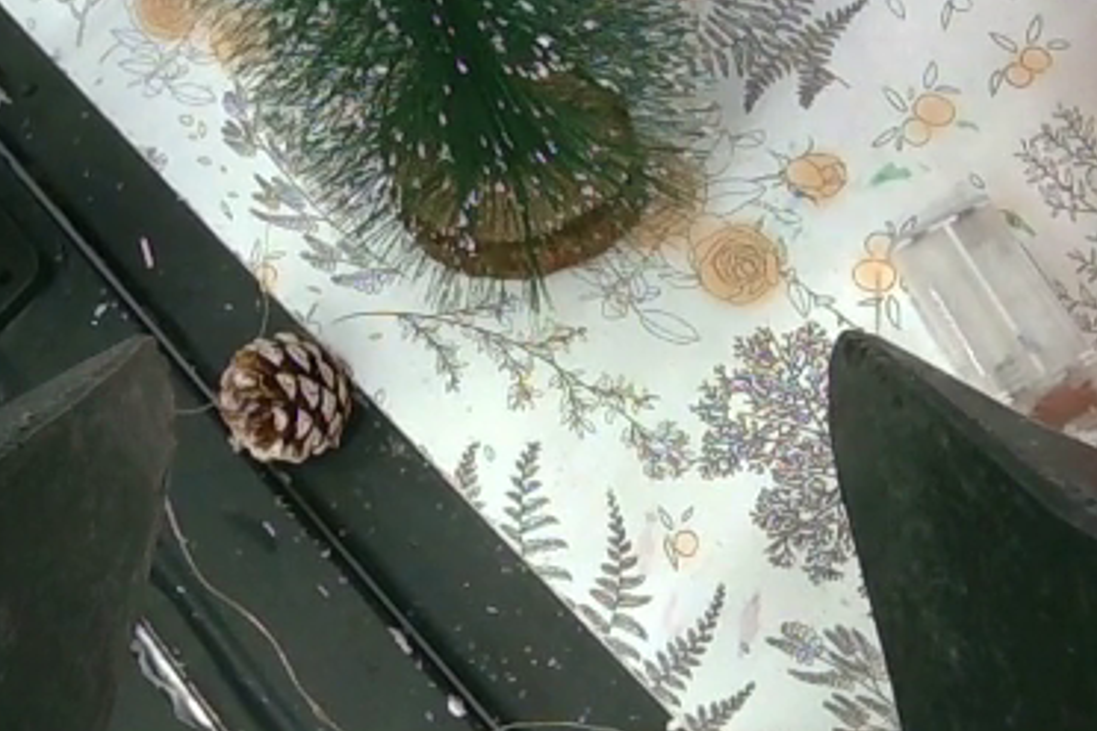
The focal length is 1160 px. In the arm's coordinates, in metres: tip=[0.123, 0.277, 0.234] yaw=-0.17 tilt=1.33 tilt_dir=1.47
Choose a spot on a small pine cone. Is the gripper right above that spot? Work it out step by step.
Small pine cone: at (281, 384)
Going straight down, the gripper lands at: (708, 596)
Error right in the picture ≈ -0.128 m
Error up in the picture ≈ 0.068 m
Picture right, in the arm's axes = (cos(yaw), sin(yaw)) = (cos(-0.17), sin(-0.17)) = (0.986, -0.169)
Picture up, in the arm's axes = (-sin(yaw), cos(yaw)) = (0.169, 0.986)
Move = error right · picture right + error up · picture up = -0.128 · (0.986, -0.169) + 0.068 · (0.169, 0.986) = (-0.115, 0.089) m
New position = tip + move = (0.123, 0.277) + (-0.115, 0.089) = (0.008, 0.366) m
Length of the move = √((-0.115)² + 0.089²) = 0.145 m
Lined up (within 0.02 m)? 0.145 ≥ 0.02, so no
